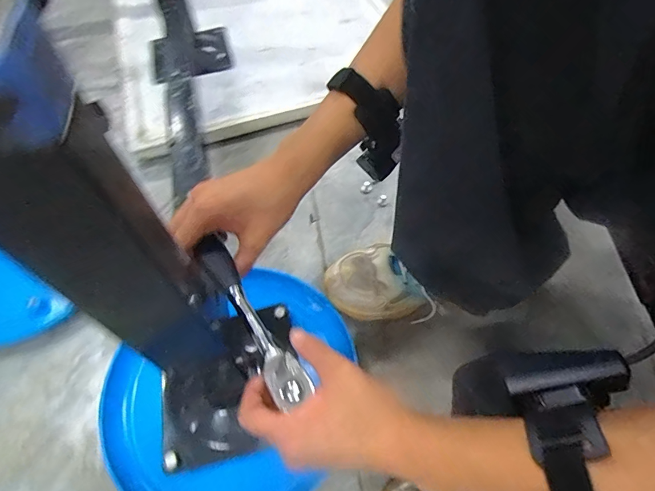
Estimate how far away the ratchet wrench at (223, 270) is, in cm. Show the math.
Opposite edges: (207, 235), (299, 403)
Physical size across the line of sight ~ 15.4 cm
Apparent size = sqrt((299 - 207)**2 + (403 - 235)**2) = 192 px
Focal length ~ 400 px
Depth = focal length * physical size / apparent size = 400 * 15.4 / 192 = 32.1 cm
